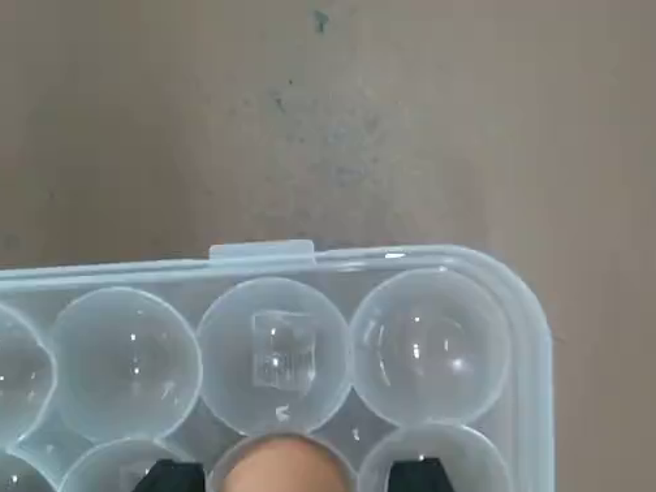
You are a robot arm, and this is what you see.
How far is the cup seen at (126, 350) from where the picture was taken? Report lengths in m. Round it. approx. 0.17 meters
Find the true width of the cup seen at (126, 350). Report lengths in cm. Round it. approx. 5 centimeters
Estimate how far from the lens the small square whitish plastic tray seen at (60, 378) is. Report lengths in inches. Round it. approx. 6 inches
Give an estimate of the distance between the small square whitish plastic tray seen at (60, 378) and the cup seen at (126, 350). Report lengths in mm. approx. 22 millimeters
